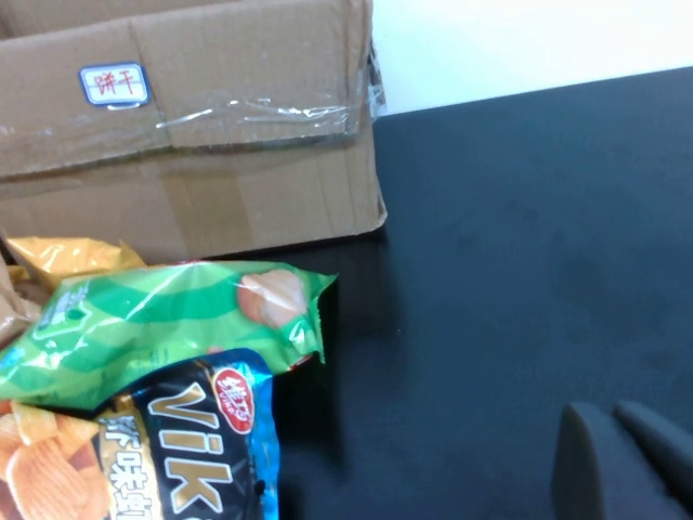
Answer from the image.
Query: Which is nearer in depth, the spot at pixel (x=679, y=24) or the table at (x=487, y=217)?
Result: The table at (x=487, y=217)
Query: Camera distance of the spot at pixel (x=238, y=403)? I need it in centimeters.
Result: 31.5 centimeters
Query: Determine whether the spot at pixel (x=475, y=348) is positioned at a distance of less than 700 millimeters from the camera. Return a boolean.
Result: True
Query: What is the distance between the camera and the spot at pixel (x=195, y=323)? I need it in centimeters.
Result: 34.6 centimeters
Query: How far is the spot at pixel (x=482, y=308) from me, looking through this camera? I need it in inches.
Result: 16.1 inches
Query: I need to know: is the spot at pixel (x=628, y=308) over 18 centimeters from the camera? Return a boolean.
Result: True
